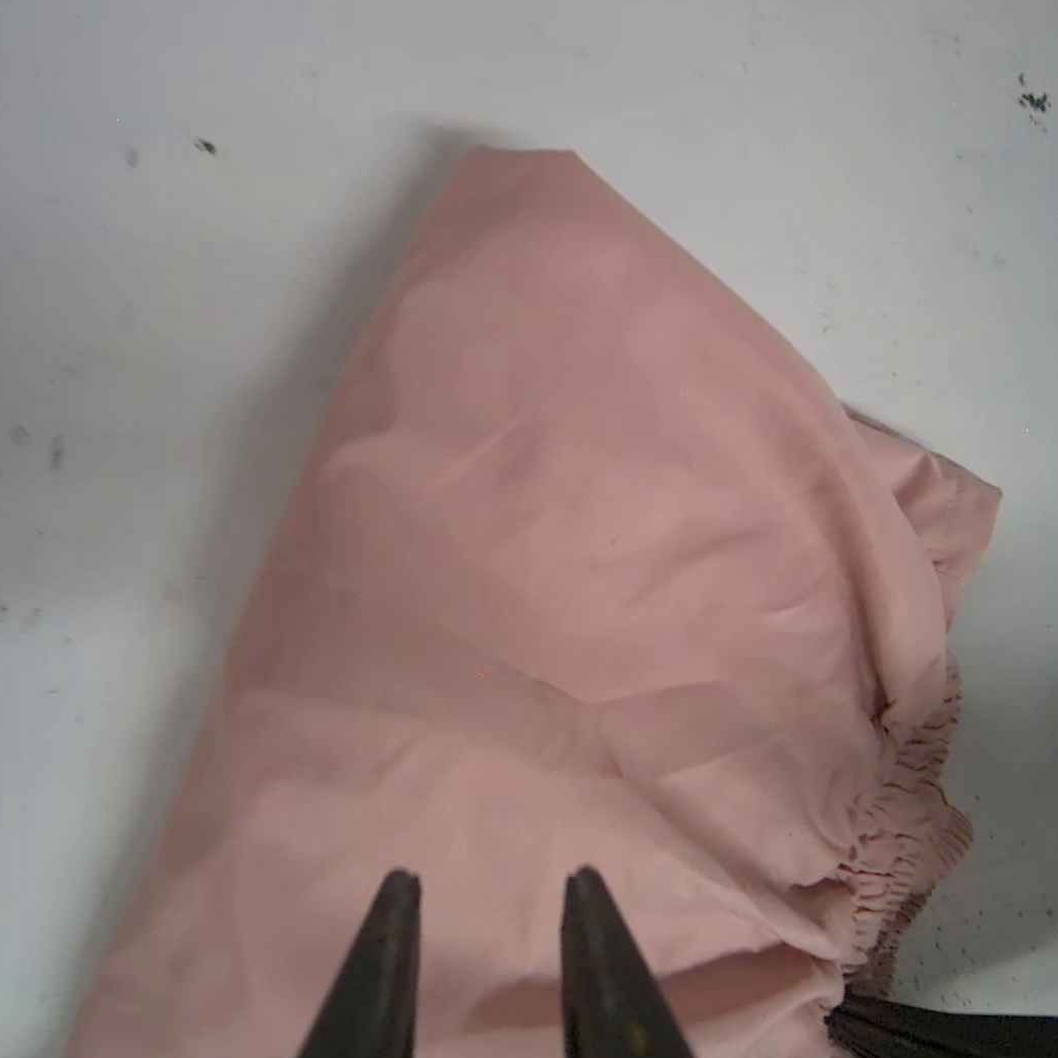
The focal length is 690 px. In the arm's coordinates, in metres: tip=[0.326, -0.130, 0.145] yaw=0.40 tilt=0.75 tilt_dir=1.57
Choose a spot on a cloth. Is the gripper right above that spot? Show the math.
Cloth: at (590, 634)
Going straight down, the gripper lands at: (335, 774)
Error right in the picture ~ 0.078 m
Error up in the picture ~ 0.040 m
Picture right, in the arm's axes = (cos(yaw), sin(yaw)) = (cos(0.40), sin(0.40)) = (0.921, 0.389)
Picture up, in the arm's axes = (-sin(yaw), cos(yaw)) = (-0.389, 0.921)
Move = error right * picture right + error up * picture up = 0.078 * (0.921, 0.389) + 0.040 * (-0.389, 0.921) = (0.056, 0.067) m
Goal = tip + move = (0.326, -0.130) + (0.056, 0.067) = (0.382, -0.063) m
Length of the move = sqrt(0.056**2 + 0.067**2) = 0.087 m
Lined up (within 0.02 m)? 0.087 >= 0.02, so no
